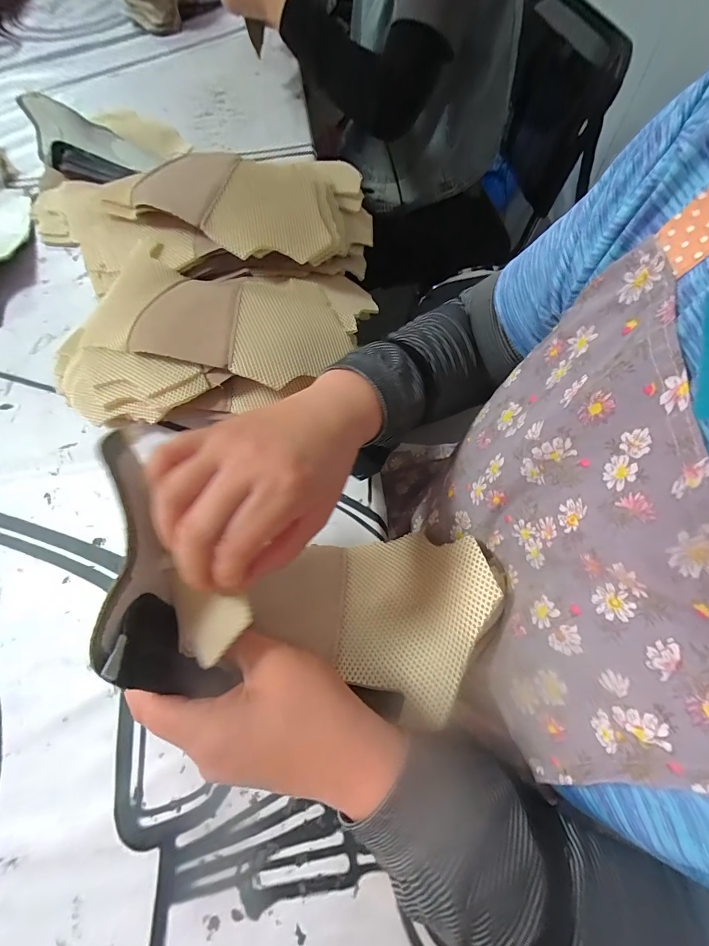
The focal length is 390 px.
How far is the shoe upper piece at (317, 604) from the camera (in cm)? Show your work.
Edges: (124, 560), (502, 607)
Physical size: about 24.3 cm
Apparent size = sqrt((502 - 124)^2 + (607 - 560)^2) = 381 px
Distance from the camera = focal length * physical size / apparent size = 390 * 24.3 / 381 = 24.9 cm
